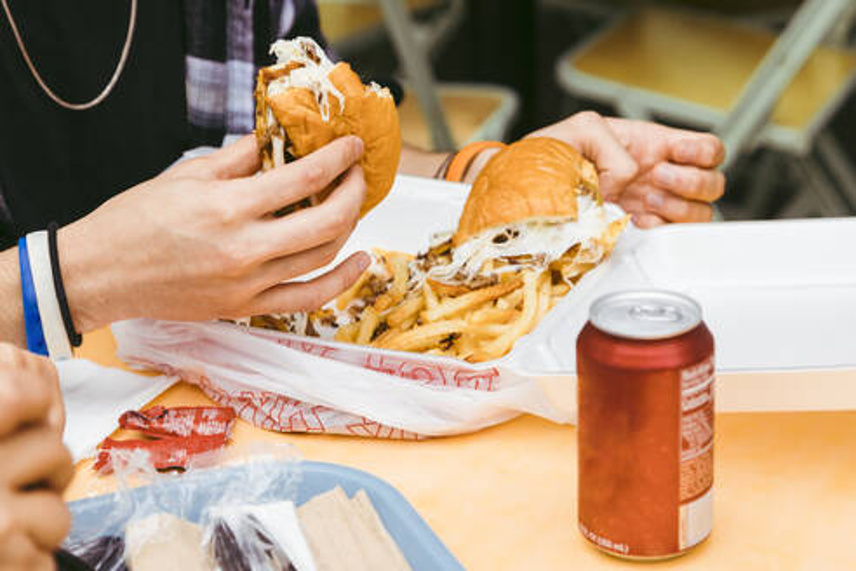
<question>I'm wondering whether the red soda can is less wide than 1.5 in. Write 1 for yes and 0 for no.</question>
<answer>0</answer>
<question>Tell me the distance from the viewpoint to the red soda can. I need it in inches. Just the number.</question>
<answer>27.8</answer>
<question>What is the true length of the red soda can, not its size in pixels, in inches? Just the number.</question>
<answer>4.8</answer>
